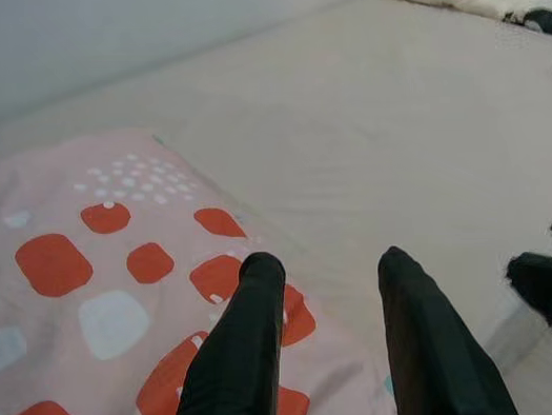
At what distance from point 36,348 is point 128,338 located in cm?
6.8

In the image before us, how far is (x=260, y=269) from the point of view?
10.0 cm

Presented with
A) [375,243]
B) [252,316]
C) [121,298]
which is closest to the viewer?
[252,316]

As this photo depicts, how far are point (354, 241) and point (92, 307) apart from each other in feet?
1.101

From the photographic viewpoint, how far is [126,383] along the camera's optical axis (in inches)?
11.60

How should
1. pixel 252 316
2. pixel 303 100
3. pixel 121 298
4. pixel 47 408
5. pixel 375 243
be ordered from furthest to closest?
pixel 303 100, pixel 375 243, pixel 121 298, pixel 47 408, pixel 252 316

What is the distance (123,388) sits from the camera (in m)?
0.293

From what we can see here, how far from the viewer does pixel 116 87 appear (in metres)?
0.869

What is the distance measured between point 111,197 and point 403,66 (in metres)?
0.699

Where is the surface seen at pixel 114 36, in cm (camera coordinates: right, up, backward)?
(-32.6, 34.4, -86.6)

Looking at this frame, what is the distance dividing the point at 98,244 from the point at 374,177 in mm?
419

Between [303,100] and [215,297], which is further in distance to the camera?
[303,100]

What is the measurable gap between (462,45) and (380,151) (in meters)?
0.459

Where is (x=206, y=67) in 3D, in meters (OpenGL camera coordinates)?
(-0.147, 0.297, -0.912)

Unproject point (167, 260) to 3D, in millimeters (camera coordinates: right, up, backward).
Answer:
(-92, -45, -371)

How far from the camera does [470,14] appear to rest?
1.092 metres

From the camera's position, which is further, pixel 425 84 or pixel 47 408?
pixel 425 84

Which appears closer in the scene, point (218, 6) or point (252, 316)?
point (252, 316)

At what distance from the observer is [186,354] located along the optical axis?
1.003ft

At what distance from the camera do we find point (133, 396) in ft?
0.947

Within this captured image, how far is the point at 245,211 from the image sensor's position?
0.614m

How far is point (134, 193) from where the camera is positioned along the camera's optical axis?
43.7cm

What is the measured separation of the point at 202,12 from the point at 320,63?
0.946 feet
